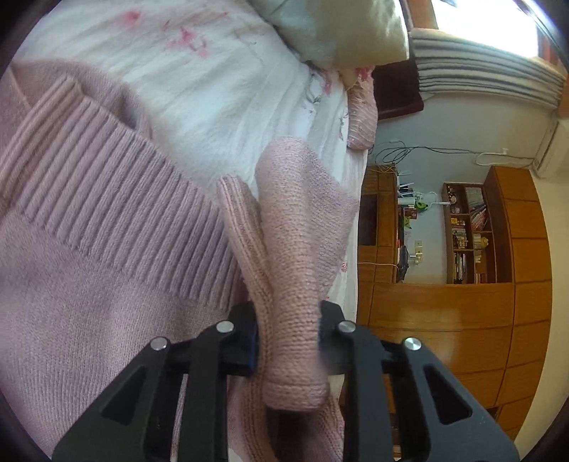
Please determine how far apart the spot located at (106, 220) and pixel (395, 109) are. No need to be exact. 1756 mm.
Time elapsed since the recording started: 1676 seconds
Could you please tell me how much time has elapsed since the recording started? 1676 seconds
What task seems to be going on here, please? The gripper seems to be grasping or handling a piece of soft fabric.
Depth check: which is nearer the camera, pixel (395, 109) or pixel (281, 274)? Pixel (281, 274).
distance from camera to the spot located at (106, 220)? No need to be exact. 100 mm.
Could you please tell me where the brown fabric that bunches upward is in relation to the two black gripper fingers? It is between the two black gripper fingers.
What's the camera's distance to pixel (202, 241)? No need to be exact. 151 mm.
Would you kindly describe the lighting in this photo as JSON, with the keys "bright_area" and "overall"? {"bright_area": "top right corner", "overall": "indoor, moderately lit"}
